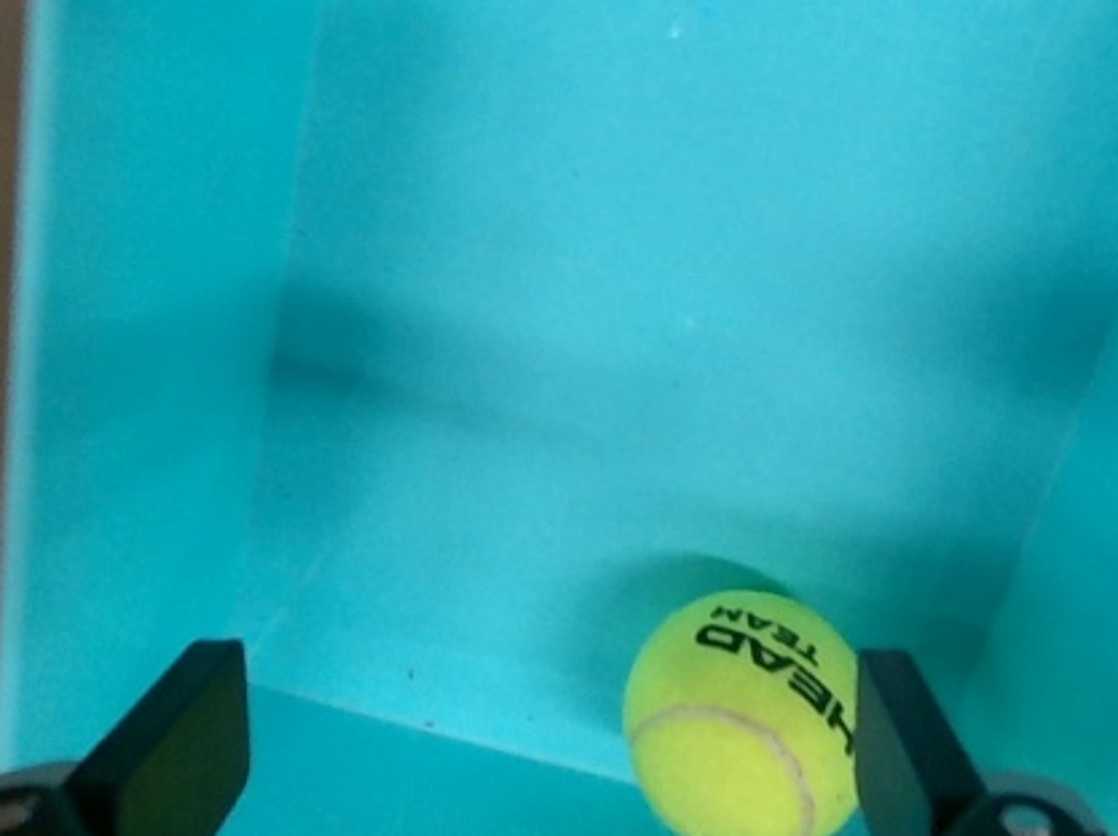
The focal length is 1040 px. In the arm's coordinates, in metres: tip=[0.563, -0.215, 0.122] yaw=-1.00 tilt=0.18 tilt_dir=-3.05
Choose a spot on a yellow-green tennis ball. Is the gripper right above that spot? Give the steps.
Yellow-green tennis ball: at (738, 706)
Going straight down, the gripper lands at: (620, 393)
Gap right in the image ≈ 0.031 m
Gap up in the image ≈ -0.057 m
Image right, in the arm's axes = (cos(yaw), sin(yaw)) = (cos(-1.00), sin(-1.00)) = (0.540, -0.841)
Image up, in the arm's axes = (-sin(yaw), cos(yaw)) = (0.841, 0.540)
Move = gap right × image right + gap up × image up = 0.031 × (0.540, -0.841) + (-0.057) × (0.841, 0.540) = (-0.031, -0.057) m
Goal = tip + move = (0.563, -0.215) + (-0.031, -0.057) = (0.532, -0.272) m
Distance to move = √((-0.031)² + (-0.057)²) = 0.065 m
Lined up (within 0.02 m)? 0.065 ≥ 0.02, so no
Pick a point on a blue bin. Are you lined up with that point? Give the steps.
Blue bin: at (840, 127)
Going straight down, the gripper lands at: (620, 393)
Gap right in the image ≈ 0.055 m
Gap up in the image ≈ 0.071 m
Image right, in the arm's axes = (cos(yaw), sin(yaw)) = (cos(-1.00), sin(-1.00)) = (0.540, -0.841)
Image up, in the arm's axes = (-sin(yaw), cos(yaw)) = (0.841, 0.540)
Move = gap right × image right + gap up × image up = 0.055 × (0.540, -0.841) + 0.071 × (0.841, 0.540) = (0.089, -0.008) m
Goal = tip + move = (0.563, -0.215) + (0.089, -0.008) = (0.652, -0.223) m
Distance to move = √(0.089² + (-0.008)²) = 0.089 m
Lined up (within 0.02 m)? 0.089 ≥ 0.02, so no
